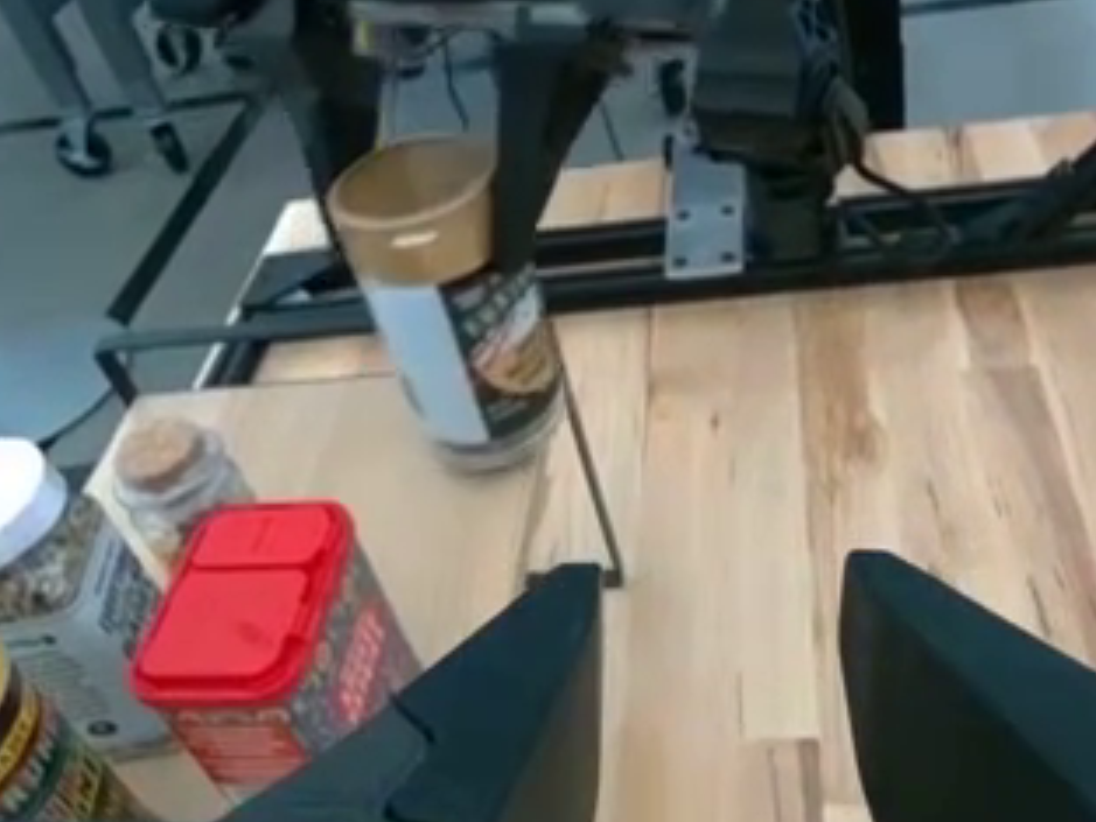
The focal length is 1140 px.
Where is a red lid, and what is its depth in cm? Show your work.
Pixel: (225, 648)
Opposite edges: (200, 704), (295, 505)
Size in the image = √((295 − 200)² + (704 − 505)²) = 221 px
Real size ≈ 6.1 cm
Depth = focal length × real size / size in the image = 1140 × 6.1 / 221 = 31.5 cm
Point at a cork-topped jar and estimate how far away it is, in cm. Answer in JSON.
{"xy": [180, 480], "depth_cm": 38.2}
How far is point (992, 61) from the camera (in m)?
2.287
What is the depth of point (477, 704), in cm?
7.5
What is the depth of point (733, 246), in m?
0.731
